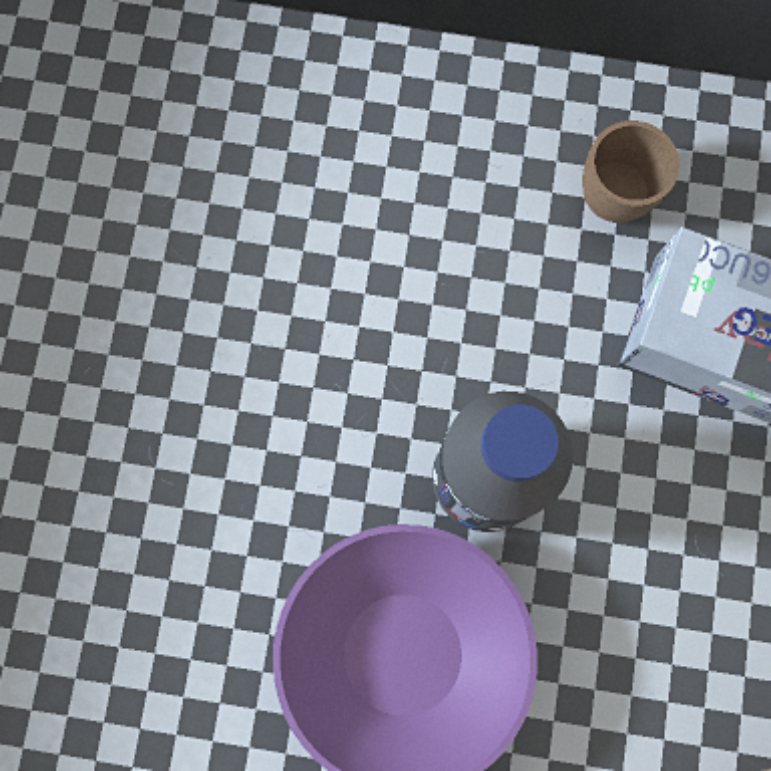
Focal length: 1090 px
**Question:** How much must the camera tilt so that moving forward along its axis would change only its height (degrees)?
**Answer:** 11 degrees

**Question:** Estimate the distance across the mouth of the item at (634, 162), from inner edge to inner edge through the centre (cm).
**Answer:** 4.0 centimetres

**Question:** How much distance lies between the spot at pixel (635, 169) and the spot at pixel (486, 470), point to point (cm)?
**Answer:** 22.8 centimetres

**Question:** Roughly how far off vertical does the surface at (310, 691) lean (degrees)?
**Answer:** 46 degrees

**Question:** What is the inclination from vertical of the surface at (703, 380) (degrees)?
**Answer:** 0 degrees

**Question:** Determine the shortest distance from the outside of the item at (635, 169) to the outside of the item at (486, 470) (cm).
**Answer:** 12.2 centimetres

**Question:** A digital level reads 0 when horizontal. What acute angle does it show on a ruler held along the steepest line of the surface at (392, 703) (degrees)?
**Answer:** 2 degrees

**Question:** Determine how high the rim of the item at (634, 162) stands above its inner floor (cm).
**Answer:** 3.7 centimetres

